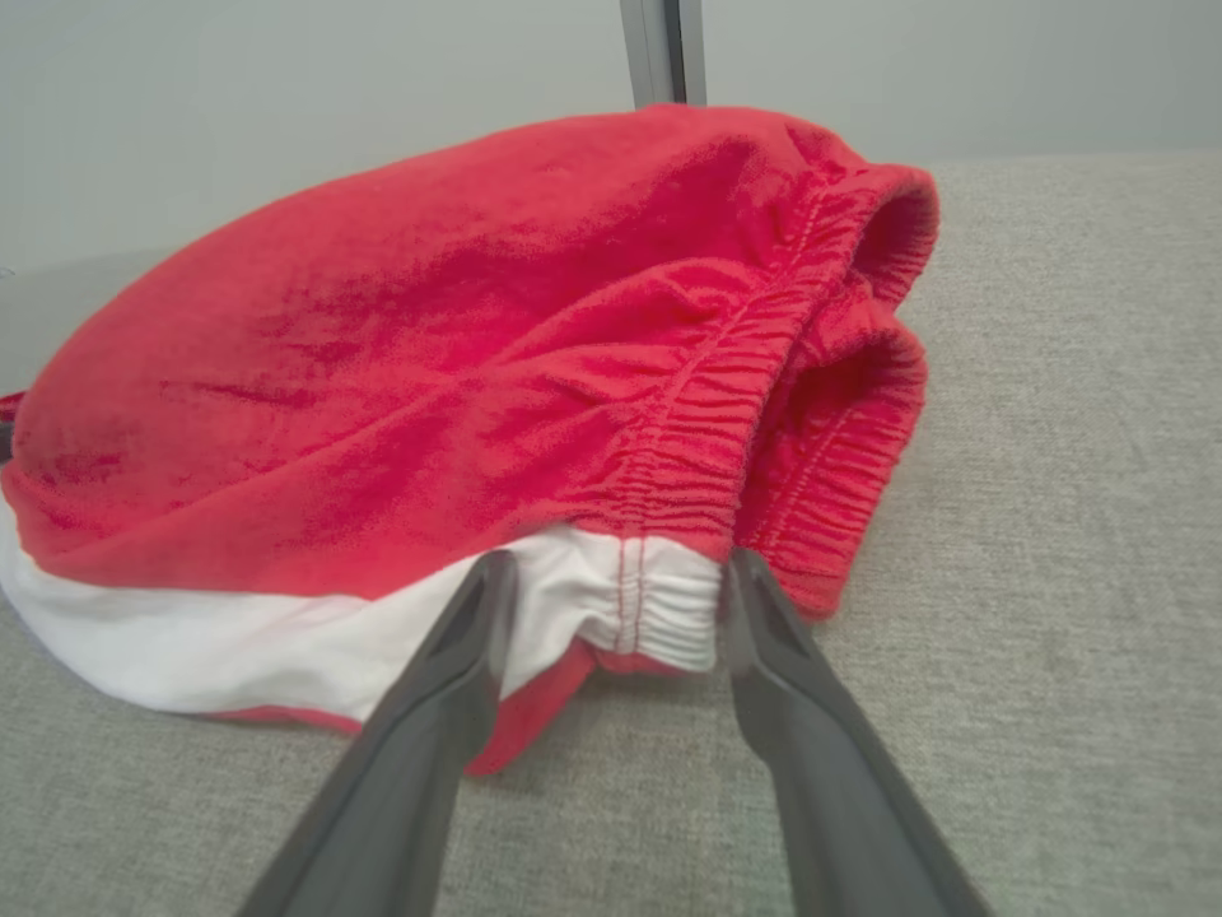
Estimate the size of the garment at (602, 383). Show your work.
Real size ≈ 24.0 cm
Edges: (46, 643), (935, 229)
Apparent size = √((935 - 46)² + (643 - 229)²) = 981 px
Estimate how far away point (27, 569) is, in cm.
16.4
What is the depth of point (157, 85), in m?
0.648
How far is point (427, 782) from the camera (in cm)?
7.0
